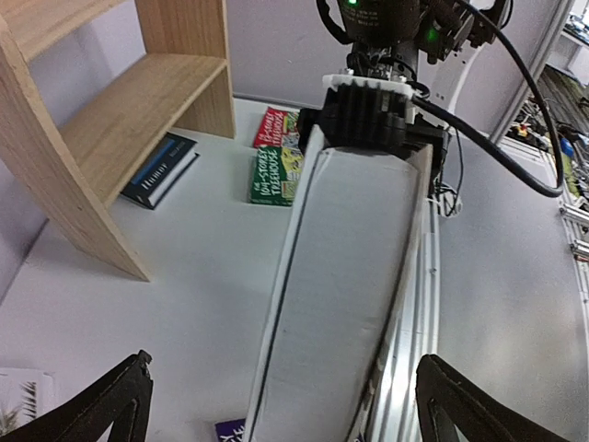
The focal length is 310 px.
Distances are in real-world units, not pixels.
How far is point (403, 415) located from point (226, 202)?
502 mm

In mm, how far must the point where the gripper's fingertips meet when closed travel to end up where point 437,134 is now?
167

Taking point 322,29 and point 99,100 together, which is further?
point 322,29

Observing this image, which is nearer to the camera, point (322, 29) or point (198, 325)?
point (198, 325)

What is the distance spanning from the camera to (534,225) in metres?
0.61

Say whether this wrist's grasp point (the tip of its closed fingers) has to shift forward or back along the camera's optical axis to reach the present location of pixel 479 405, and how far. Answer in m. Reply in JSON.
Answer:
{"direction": "back", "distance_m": 0.035}

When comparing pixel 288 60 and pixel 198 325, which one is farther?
pixel 288 60

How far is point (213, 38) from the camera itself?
1.699 ft

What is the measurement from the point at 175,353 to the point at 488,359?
0.54m

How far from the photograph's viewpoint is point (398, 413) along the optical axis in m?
0.39

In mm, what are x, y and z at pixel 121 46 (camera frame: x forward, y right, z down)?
(678, -445, -457)

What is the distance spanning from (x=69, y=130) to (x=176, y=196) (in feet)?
0.85

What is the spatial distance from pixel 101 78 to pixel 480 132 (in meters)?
1.04

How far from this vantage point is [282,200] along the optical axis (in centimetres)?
60.9

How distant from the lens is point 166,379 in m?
0.42

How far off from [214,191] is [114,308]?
30.5 centimetres

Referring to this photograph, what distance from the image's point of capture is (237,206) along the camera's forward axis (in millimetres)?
613

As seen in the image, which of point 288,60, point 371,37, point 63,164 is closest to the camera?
point 371,37

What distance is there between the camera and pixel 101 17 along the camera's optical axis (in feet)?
1.86

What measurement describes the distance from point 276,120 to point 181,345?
21.53 inches

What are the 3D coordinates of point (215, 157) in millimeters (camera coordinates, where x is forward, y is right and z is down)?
(686, -159, -131)

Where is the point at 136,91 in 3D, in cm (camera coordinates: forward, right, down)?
(48.2, -26.5, -22.1)

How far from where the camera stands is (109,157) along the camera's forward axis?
15.25 inches

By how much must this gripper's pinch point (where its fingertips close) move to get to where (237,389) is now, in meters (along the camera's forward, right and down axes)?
(0.327, -0.073, 0.208)

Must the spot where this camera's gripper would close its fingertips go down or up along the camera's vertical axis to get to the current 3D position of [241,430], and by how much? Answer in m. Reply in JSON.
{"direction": "down", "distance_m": 0.247}

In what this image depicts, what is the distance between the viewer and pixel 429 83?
0.69m

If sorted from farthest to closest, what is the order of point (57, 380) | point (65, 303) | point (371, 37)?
point (65, 303) > point (57, 380) > point (371, 37)
